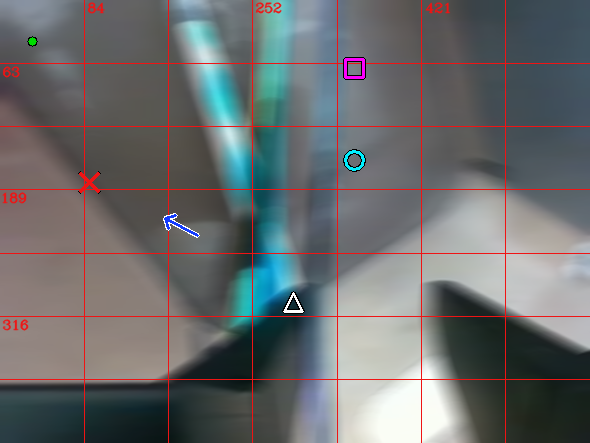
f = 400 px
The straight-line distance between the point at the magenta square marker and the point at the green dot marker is eighty-six millimetres.
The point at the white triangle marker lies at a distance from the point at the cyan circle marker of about sixty-eight millimetres.
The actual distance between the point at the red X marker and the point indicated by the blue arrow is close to twenty-two millimetres.
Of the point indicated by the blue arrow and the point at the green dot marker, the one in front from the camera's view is the point at the green dot marker.
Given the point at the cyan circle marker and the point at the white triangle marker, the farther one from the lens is the point at the cyan circle marker.
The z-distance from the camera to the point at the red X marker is one hundred fifteen millimetres.
